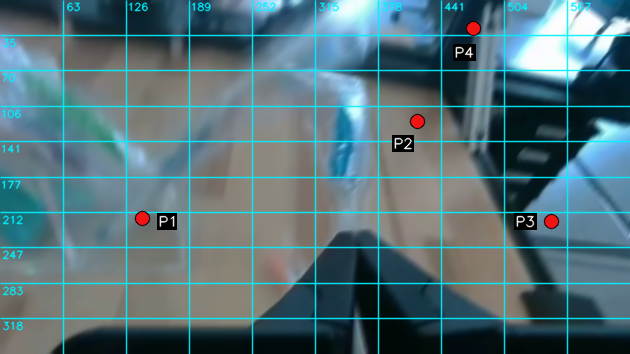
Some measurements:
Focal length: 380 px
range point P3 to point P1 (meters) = 1.812
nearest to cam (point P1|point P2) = point P1
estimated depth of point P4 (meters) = 0.405
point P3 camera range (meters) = 1.635
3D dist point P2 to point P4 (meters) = 0.118
